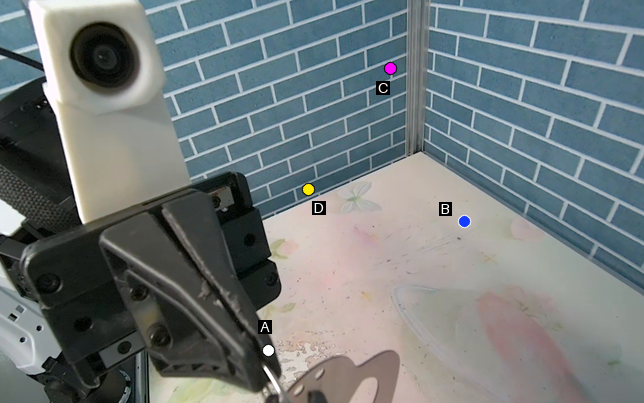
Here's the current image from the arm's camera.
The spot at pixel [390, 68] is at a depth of 78 cm.
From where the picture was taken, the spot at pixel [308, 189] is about 84 cm away.
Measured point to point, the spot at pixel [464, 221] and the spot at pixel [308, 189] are 36 cm apart.
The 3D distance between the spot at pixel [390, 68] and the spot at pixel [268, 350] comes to 78 cm.
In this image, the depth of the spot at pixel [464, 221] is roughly 66 cm.
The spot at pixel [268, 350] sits 9 cm from the camera.
